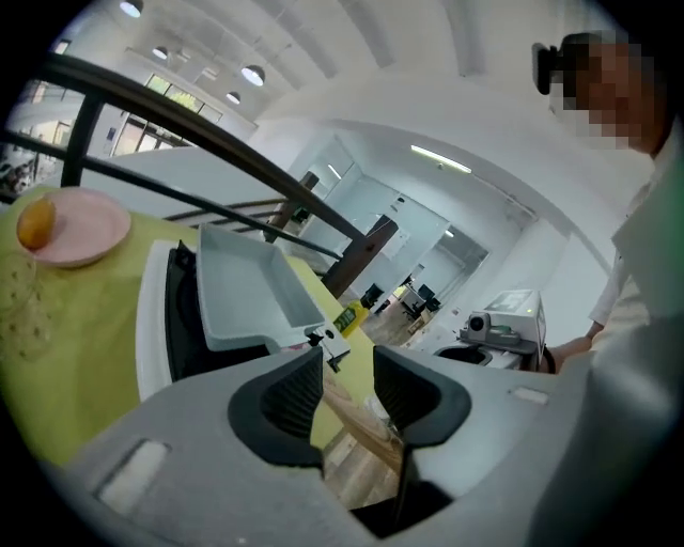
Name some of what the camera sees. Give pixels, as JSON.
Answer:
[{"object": "handle", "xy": [359, 421]}]

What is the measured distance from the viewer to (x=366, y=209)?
362.9 centimetres

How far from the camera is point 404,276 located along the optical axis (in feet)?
9.96

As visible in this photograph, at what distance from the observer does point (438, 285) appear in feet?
16.82

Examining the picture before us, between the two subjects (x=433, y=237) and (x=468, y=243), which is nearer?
(x=433, y=237)

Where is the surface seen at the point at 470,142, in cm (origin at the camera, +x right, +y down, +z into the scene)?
(109.7, -111.7, 96.5)

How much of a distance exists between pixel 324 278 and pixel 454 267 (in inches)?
208.86

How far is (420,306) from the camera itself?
4950mm

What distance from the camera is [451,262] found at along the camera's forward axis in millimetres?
4949

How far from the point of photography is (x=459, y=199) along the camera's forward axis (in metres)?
2.63

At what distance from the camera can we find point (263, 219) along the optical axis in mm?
2041

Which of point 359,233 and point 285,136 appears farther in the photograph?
point 285,136

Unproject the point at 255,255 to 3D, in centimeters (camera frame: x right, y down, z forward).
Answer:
(-17.3, -2.9, 29.1)

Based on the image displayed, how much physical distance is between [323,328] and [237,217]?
0.53m

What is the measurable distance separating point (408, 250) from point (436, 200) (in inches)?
46.93

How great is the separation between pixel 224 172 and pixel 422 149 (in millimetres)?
2139

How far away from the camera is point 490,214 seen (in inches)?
91.23

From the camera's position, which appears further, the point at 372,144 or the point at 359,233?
the point at 372,144
